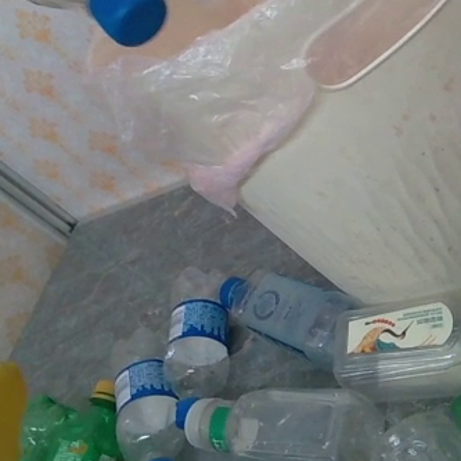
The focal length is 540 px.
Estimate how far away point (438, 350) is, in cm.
35.2
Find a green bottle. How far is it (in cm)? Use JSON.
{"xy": [85, 460], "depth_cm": 48.6}
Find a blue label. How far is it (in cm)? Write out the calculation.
Pixel: (195, 316)
Edges: (170, 319), (227, 323)
Size in pixels = √((227 − 170)² + (323 − 319)²) = 57 px
Physical size ≈ 5.5 cm
Depth = focal length × physical size / size in pixels = 540 × 5.5 / 57 = 52.1 cm
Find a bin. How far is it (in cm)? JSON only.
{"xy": [417, 184], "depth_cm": 31.0}
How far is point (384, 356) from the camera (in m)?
0.369
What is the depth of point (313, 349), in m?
0.419
